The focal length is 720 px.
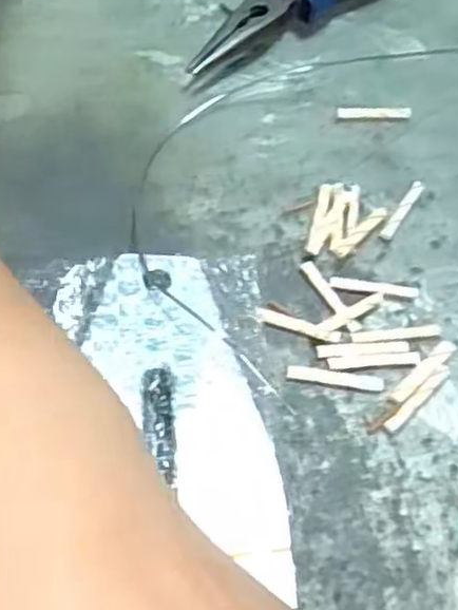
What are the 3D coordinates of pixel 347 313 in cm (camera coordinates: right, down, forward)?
(4.0, 0.3, 24.9)

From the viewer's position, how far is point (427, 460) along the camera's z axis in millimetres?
229

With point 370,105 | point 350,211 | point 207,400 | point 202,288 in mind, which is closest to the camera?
point 207,400

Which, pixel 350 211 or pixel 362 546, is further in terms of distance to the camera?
pixel 350 211

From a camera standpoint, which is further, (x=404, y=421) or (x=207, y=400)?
(x=404, y=421)

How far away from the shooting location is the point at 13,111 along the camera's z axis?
11.27 inches

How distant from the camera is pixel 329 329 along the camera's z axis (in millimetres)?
245

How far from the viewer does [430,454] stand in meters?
0.230

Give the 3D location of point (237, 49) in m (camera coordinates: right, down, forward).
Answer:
(0.003, -0.108, 0.307)

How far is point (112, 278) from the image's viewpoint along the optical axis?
23.3cm

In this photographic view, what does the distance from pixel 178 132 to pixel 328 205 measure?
0.218 ft

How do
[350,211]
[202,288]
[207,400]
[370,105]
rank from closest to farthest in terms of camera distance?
1. [207,400]
2. [202,288]
3. [350,211]
4. [370,105]

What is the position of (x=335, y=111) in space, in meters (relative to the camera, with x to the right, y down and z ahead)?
(0.043, -0.079, 0.302)

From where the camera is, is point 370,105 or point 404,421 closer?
point 404,421

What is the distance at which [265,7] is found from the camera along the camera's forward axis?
31.1 cm

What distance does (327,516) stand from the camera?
216 millimetres

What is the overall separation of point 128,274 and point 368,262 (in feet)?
0.290

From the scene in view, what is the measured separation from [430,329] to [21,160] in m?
0.162

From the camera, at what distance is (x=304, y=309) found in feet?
0.825

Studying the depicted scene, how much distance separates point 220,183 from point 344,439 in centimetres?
10.8

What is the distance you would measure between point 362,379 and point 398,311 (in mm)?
31

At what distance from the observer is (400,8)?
0.338 meters
